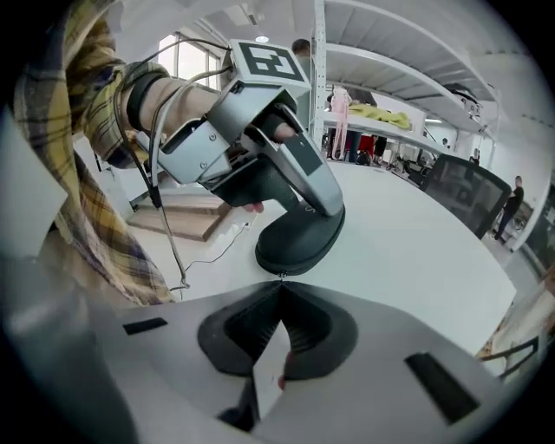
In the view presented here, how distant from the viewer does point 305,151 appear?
9.7cm

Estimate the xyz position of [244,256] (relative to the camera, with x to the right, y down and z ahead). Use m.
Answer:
(-0.049, 0.054, 0.171)

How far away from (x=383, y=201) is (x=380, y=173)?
354mm

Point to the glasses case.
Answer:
(299, 243)

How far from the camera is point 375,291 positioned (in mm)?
125

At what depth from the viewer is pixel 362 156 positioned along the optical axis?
96.19 inches

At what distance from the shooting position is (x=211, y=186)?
0.139m

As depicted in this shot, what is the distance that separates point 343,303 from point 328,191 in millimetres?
89

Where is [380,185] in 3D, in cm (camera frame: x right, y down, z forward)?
(37.3, -12.0, 41.3)

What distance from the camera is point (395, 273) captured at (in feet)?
0.458

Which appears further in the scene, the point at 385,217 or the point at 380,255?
the point at 385,217

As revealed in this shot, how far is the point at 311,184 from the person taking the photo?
0.344 ft

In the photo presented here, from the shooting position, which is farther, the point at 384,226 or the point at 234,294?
the point at 384,226

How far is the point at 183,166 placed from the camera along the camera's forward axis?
7.8cm

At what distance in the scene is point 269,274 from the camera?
148 mm

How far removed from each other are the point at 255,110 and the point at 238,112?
1.1 cm

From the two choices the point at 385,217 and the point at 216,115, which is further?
the point at 385,217

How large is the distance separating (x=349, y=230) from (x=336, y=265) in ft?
0.285
